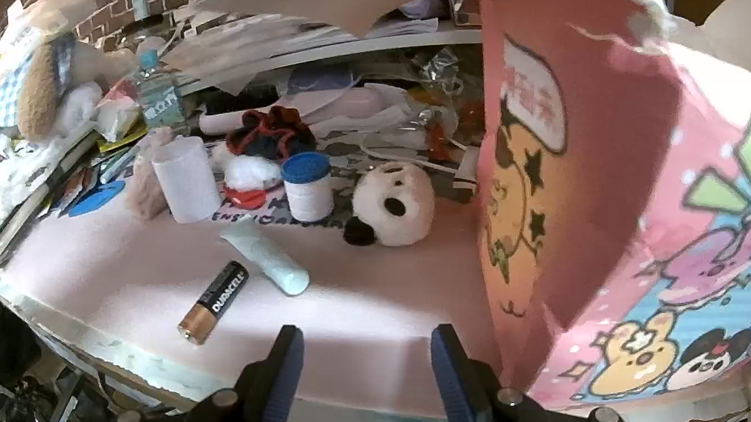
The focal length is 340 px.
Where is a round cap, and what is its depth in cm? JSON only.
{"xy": [305, 167], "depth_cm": 19.6}
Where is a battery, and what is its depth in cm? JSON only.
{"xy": [213, 303], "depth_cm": 15.5}
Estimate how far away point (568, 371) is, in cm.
8.5
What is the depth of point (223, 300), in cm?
16.0
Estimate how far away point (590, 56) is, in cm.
5.0
